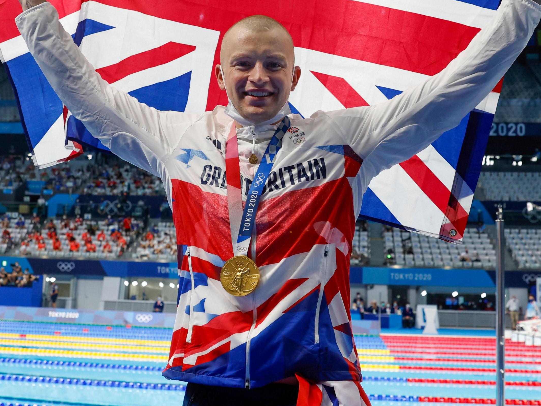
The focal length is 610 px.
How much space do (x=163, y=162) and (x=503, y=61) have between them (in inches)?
34.1

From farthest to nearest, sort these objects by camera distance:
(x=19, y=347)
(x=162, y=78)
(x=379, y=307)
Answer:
(x=379, y=307)
(x=19, y=347)
(x=162, y=78)

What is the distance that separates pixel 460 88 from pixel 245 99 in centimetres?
50

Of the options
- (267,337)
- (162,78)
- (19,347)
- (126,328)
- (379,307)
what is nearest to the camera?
(267,337)

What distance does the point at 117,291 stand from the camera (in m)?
21.7

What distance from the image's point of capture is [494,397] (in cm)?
754

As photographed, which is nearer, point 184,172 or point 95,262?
point 184,172

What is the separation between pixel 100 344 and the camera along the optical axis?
1217 cm

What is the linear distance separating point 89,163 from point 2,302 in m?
12.4

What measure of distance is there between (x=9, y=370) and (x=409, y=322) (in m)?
13.9

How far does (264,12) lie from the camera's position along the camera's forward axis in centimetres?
289

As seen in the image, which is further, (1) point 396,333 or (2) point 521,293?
(2) point 521,293

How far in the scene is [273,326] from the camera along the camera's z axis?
129cm

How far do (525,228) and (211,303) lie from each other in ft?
82.8

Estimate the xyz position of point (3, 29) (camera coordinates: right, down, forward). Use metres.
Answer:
(-1.26, -0.82, 2.89)

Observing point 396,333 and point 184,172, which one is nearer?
point 184,172

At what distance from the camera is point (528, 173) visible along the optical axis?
27.7 meters

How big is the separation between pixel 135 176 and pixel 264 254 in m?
27.7

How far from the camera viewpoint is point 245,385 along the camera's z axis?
126cm

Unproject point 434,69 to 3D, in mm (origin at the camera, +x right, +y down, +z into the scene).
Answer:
(688, -561, 2591)

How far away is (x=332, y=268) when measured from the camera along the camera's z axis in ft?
4.47

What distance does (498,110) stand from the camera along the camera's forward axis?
28.8m

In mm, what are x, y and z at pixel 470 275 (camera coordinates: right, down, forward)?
(6869, 2510, 21262)
